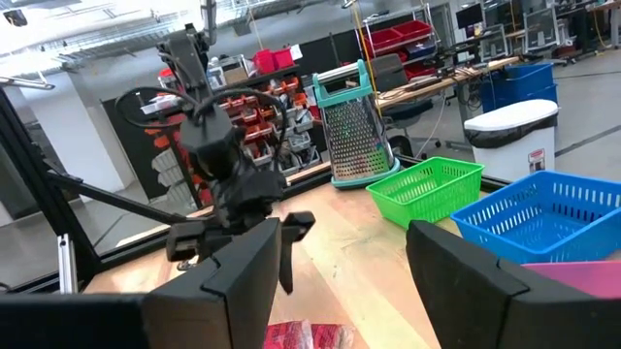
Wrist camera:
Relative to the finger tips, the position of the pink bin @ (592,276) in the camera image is lower.
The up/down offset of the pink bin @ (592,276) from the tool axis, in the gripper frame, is 91 mm down.
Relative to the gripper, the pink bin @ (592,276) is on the right.
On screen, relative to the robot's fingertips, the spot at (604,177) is higher.
